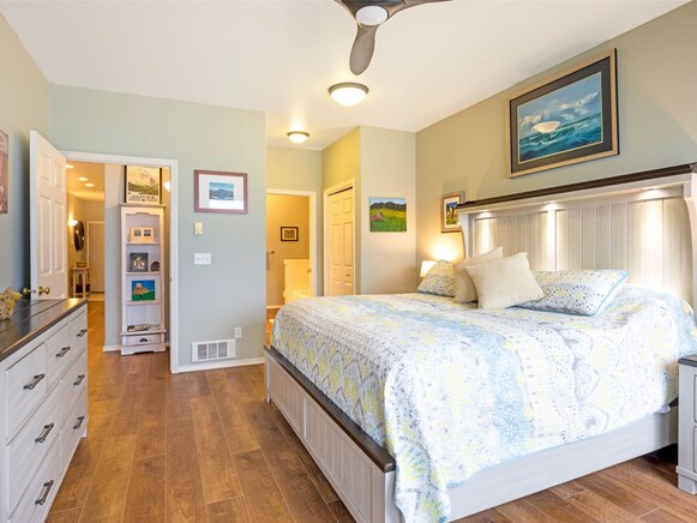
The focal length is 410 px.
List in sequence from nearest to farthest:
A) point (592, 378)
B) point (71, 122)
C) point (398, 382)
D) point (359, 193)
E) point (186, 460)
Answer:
1. point (398, 382)
2. point (592, 378)
3. point (186, 460)
4. point (71, 122)
5. point (359, 193)

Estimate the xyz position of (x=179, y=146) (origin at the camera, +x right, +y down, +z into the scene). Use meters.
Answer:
(-1.62, -1.10, 3.88)

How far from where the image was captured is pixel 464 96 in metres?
3.77

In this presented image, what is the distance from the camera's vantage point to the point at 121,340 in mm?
4609

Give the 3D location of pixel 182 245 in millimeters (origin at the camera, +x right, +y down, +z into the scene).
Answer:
(-1590, -156, 3900)

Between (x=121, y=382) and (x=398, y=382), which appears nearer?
(x=398, y=382)

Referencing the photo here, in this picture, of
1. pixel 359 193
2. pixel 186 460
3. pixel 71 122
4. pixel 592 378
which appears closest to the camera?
pixel 592 378

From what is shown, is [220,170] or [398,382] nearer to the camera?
[398,382]

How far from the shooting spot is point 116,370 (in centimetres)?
395

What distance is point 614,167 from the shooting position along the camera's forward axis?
2.76 m

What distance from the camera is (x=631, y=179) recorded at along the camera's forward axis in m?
2.44

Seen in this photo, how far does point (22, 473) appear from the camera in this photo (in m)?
1.38

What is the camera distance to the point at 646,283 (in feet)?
8.27

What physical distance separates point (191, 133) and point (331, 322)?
107 inches

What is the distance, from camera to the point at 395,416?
144 centimetres

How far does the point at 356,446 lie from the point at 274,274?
684 centimetres

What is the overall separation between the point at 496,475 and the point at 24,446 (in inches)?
69.5

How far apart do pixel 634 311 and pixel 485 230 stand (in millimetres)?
1652

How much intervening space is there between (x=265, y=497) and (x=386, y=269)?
3.12 metres

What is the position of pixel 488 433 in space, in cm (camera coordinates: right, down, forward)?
(54, 67, 158)

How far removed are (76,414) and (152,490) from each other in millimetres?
651

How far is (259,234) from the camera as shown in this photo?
165 inches

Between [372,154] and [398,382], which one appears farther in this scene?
[372,154]
